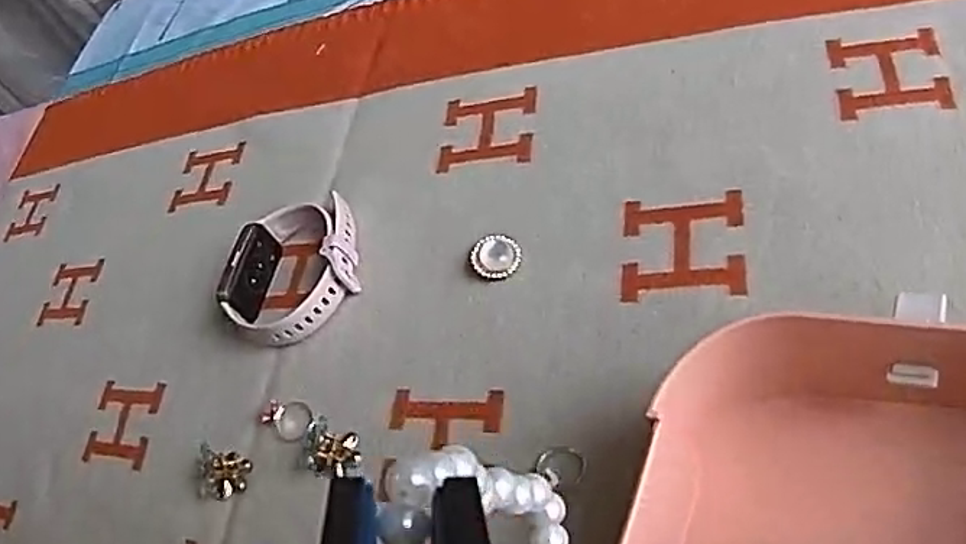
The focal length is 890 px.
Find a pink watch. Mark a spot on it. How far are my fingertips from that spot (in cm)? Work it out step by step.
Where the fingertips would meet: at (406, 515), depth ≈ 12.9 cm
Pink watch: at (327, 224), depth ≈ 39.9 cm
Forward = object depth - fingertip depth = 39.9 - 12.9 = 27.0 cm
Right of the fingertips ≈ -3.3 cm
Down from the fingertips ≈ -5.8 cm
Distance = √(forward² + right² + down²) = √(27.0² + (-3.3)² + (-5.8)²) = 27.8 cm
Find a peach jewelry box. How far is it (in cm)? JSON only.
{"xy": [962, 473], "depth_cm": 20.6}
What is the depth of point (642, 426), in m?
0.274
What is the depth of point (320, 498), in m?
0.323
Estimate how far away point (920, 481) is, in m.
0.213
